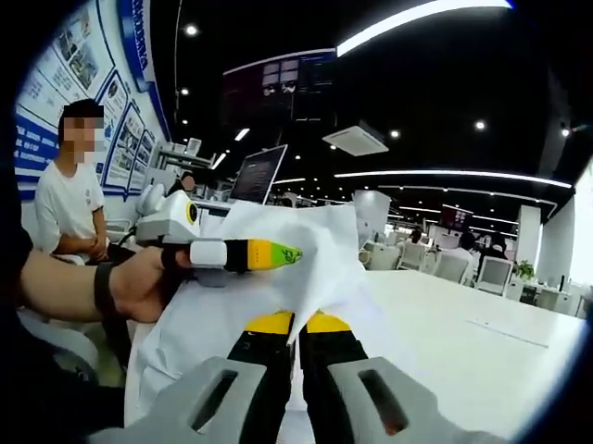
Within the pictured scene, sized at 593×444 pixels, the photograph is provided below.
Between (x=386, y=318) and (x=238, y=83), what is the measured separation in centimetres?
105.3

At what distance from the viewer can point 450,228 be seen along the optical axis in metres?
2.29

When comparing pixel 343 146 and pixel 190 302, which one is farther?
pixel 343 146

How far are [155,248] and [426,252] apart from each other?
4068 millimetres

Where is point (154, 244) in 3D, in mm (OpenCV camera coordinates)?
(-155, 22, 170)

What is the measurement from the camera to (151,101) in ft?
6.46

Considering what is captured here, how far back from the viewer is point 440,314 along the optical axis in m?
0.33

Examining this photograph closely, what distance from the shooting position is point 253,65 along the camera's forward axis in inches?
26.26

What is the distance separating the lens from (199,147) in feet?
14.68

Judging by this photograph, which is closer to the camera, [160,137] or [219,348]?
[219,348]

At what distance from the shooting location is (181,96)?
108.90 inches

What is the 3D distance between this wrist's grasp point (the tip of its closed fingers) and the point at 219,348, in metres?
0.08

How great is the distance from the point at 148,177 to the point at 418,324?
4598 millimetres

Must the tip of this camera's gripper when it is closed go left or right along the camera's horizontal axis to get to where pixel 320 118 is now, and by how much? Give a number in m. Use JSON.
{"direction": "right", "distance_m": 0.075}

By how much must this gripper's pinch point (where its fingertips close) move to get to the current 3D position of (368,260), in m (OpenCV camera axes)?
(1.335, 0.623, 3.338)

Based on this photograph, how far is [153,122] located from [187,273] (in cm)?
393.5

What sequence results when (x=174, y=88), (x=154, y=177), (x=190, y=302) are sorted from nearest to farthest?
1. (x=190, y=302)
2. (x=174, y=88)
3. (x=154, y=177)

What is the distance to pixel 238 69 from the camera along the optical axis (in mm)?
701

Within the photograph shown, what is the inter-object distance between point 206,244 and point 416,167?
16.628 ft

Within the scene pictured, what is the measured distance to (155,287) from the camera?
16.3cm

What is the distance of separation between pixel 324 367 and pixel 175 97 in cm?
452.8

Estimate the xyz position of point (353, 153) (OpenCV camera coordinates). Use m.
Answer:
(1.162, -1.472, 3.703)

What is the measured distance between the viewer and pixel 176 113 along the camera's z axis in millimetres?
3396

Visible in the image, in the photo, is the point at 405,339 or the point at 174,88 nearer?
the point at 405,339

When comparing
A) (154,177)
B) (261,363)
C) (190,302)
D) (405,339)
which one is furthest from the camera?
(154,177)

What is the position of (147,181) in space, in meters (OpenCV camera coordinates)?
(-3.151, -0.906, 3.164)

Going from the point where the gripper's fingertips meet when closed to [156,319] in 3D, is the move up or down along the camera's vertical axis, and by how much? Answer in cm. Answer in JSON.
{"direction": "down", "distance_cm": 4.9}
